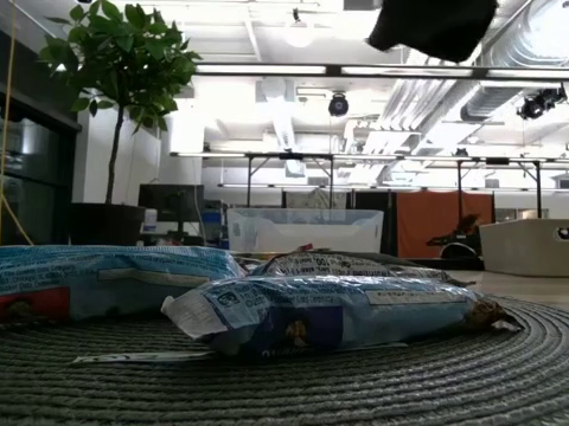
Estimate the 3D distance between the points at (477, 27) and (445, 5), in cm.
6.1
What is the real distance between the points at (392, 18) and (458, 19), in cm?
3.9
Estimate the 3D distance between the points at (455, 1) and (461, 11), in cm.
0.7
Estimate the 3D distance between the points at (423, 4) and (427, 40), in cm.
8.2
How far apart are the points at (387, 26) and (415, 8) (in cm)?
1.7
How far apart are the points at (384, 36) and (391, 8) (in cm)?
1.5
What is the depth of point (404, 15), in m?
0.17
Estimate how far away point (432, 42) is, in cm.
24.5
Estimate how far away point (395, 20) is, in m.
0.16
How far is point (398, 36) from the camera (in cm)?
16.2
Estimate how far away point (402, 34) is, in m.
0.16
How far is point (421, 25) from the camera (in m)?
0.16
